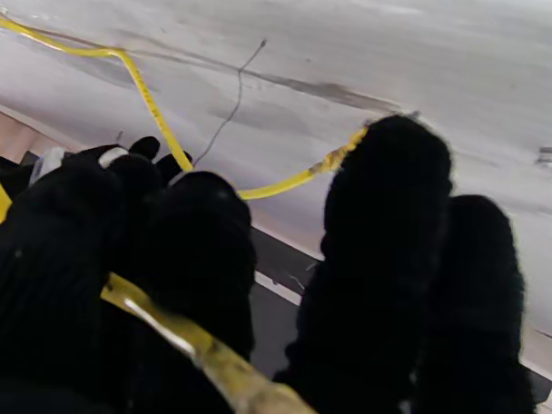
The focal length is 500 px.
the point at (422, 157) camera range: 9.3 cm.
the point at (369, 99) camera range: 22.8 cm.
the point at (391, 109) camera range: 23.1 cm.
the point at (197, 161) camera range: 47.7 cm.
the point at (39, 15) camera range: 28.7 cm.
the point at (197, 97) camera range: 31.2 cm.
